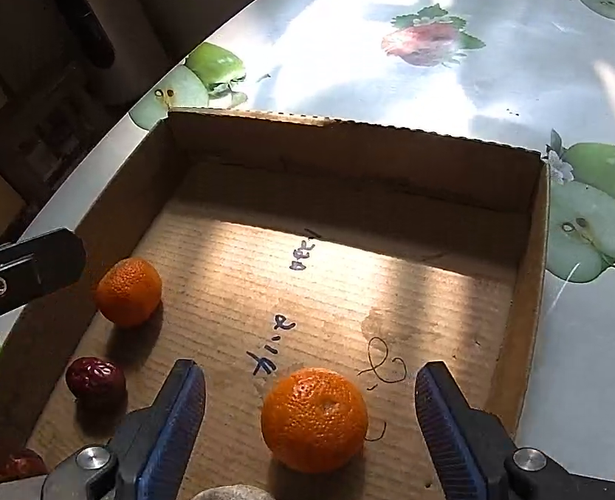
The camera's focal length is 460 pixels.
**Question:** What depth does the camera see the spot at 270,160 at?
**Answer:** 228 mm

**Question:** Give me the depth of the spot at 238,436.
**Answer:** 162 mm

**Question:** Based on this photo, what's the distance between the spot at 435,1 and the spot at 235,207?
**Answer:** 242 mm

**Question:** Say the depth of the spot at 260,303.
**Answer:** 193 mm

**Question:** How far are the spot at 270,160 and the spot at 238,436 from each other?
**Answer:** 135 mm

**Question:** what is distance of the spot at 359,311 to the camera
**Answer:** 180 mm

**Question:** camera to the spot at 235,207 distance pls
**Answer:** 230 mm

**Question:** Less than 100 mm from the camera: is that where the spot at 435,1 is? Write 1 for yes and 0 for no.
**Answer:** 0

